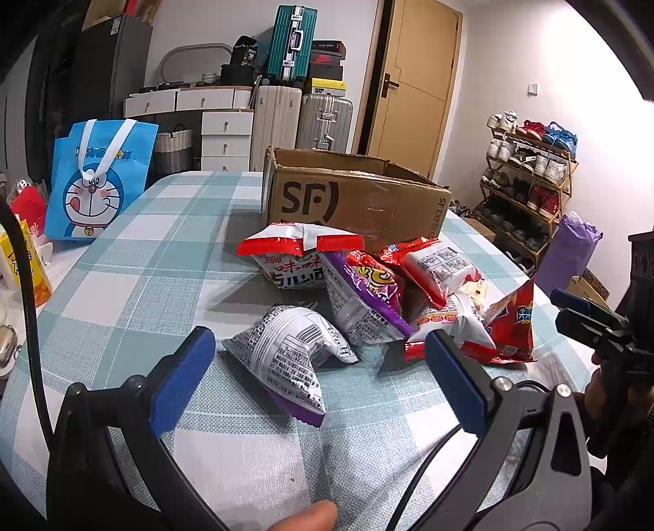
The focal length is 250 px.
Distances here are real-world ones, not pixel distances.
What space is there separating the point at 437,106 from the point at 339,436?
3.97 m

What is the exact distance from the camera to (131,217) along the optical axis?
0.43 meters

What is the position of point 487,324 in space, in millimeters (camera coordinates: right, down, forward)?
(235, 87, 288)

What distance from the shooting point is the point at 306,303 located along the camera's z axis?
1.038 feet

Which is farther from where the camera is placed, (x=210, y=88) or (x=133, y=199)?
(x=210, y=88)

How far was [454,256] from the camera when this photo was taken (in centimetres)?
28.9

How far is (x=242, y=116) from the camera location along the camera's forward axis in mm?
1951

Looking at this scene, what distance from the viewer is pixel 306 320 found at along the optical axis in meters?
0.22

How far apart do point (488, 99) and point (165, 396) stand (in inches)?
149.79

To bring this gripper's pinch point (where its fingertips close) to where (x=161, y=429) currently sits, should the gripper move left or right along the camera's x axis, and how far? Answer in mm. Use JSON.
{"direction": "left", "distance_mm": 48}

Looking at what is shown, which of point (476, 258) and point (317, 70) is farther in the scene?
point (317, 70)

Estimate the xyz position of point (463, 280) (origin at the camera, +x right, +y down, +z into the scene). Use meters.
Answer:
(0.173, 0.022, 0.268)

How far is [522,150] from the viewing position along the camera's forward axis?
1.74 m

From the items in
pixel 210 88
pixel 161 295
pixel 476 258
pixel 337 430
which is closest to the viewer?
pixel 337 430

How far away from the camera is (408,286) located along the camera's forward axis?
0.31m

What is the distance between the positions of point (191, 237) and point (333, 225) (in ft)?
0.82

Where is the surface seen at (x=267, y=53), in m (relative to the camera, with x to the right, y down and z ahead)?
(-0.531, -2.094, 1.847)

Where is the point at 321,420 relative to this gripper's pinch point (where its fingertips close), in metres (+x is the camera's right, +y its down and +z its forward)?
(0.001, 0.085, 0.033)

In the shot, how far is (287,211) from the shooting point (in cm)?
33.8

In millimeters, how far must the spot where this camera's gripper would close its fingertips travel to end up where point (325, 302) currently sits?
191

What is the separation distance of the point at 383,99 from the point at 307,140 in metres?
1.37

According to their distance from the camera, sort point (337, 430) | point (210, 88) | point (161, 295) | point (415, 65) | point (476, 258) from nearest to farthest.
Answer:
point (337, 430), point (161, 295), point (476, 258), point (210, 88), point (415, 65)

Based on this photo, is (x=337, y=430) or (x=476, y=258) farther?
(x=476, y=258)

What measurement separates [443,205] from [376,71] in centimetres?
323.7

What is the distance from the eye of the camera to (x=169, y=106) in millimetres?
1694

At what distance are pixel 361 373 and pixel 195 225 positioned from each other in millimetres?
388

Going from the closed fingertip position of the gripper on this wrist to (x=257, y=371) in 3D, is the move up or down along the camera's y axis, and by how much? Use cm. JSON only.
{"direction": "down", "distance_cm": 5.8}
